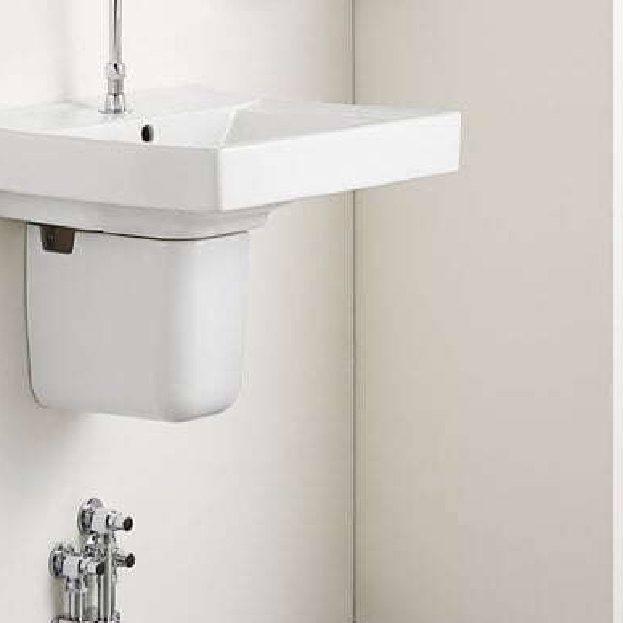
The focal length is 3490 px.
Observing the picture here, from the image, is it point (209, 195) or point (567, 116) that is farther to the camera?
point (567, 116)

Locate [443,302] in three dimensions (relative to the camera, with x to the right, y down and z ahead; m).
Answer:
(0.21, -0.01, 5.59)

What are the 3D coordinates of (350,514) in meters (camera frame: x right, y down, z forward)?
(0.07, 0.34, 5.89)

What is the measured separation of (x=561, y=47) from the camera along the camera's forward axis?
17.0ft

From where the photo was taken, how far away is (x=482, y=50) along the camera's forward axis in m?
5.39

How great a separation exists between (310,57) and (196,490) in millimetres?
719

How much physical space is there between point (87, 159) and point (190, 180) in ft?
0.69

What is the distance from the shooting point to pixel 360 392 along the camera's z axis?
582 cm

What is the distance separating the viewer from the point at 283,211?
5.53 metres

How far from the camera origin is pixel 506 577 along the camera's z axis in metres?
5.54

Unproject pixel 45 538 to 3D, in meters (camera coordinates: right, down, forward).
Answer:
(-0.39, 0.33, 5.07)

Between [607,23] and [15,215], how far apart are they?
0.93 m

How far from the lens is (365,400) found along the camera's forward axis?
19.1 feet

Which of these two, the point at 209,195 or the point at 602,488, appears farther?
the point at 602,488

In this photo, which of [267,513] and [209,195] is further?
[267,513]

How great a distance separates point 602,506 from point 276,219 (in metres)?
0.71

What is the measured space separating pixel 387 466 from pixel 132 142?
1457 millimetres

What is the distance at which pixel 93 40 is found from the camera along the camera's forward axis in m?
5.01

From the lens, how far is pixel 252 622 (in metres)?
5.62

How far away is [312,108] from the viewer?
5.05m

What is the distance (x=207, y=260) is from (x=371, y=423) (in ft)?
3.78
